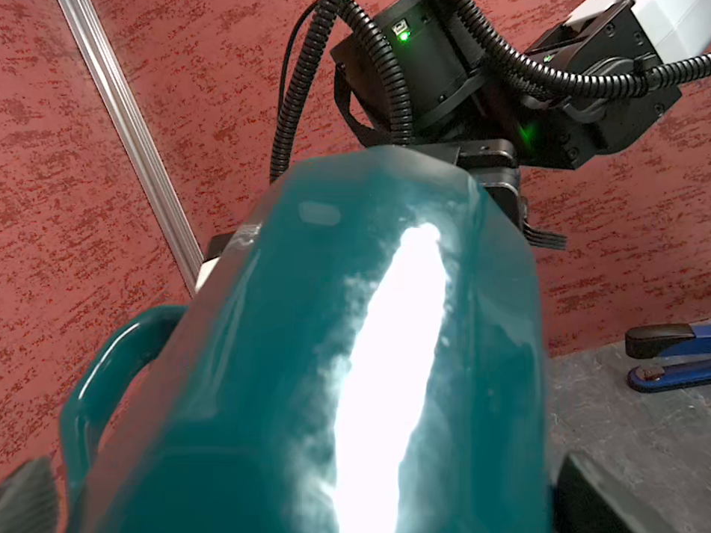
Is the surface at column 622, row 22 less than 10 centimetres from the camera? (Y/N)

N.

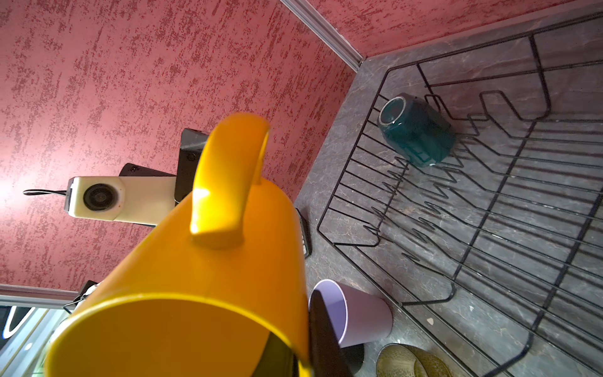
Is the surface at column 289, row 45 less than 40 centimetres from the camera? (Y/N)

N.

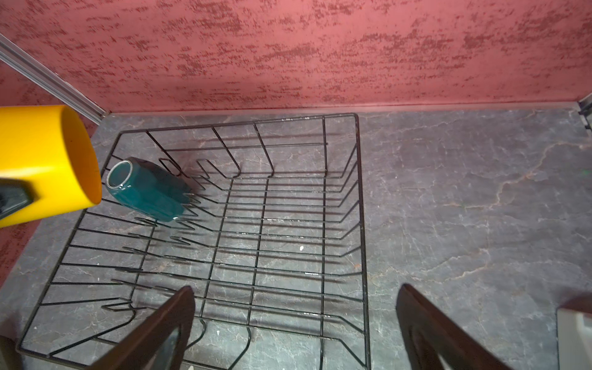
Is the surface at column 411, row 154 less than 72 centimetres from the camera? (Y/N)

Y.

